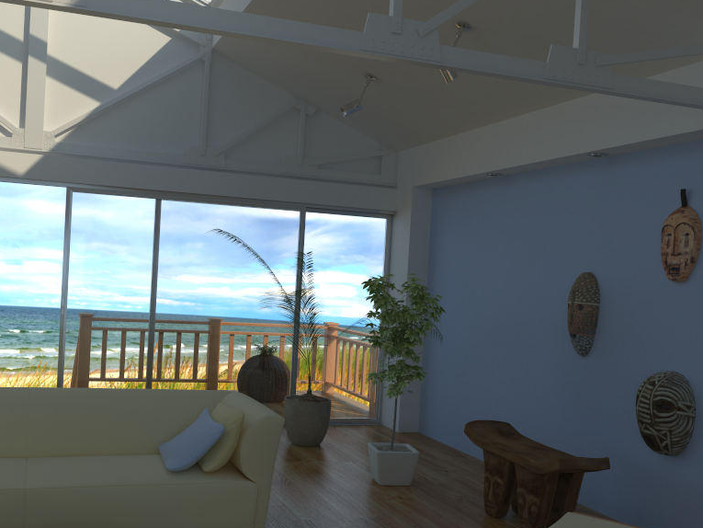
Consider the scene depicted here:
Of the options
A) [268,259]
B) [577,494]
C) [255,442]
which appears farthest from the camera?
[268,259]

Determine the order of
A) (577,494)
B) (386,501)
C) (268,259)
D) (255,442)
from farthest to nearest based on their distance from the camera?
(268,259) → (386,501) → (577,494) → (255,442)

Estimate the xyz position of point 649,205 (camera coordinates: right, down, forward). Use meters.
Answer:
(1.72, -0.34, 4.82)

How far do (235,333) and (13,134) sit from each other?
2.44 m

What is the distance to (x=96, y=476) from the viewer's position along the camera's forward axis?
376cm

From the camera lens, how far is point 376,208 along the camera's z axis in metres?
7.52

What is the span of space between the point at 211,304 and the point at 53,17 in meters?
2.67

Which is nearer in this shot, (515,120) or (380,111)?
(515,120)

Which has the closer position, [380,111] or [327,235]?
[380,111]

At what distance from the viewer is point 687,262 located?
176 inches

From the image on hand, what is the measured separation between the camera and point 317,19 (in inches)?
221

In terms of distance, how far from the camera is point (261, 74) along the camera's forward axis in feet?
23.4

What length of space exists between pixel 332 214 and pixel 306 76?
1333 millimetres

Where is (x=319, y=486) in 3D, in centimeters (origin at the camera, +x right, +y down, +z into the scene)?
(-21, 144, 522)

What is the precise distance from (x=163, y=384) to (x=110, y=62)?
2.73m

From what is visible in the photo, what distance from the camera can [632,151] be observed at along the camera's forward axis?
4.96m

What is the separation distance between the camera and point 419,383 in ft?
24.1

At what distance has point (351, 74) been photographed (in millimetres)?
6317

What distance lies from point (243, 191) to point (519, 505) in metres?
3.71

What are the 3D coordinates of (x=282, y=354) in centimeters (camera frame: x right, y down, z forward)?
(-62, 81, 727)

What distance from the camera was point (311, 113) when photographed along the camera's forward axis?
24.1 ft

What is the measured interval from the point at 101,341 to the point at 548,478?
3.95m

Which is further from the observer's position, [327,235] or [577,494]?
[327,235]
